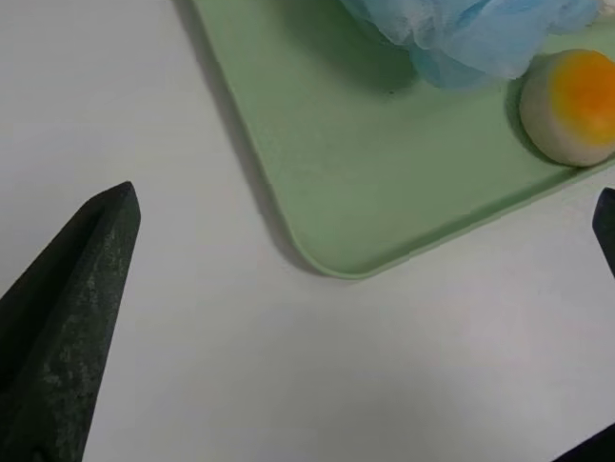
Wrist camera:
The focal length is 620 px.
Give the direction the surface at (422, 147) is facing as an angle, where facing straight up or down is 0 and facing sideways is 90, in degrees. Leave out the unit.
0
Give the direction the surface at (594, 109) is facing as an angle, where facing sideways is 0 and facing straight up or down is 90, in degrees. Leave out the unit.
83
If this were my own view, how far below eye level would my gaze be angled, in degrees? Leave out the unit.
76
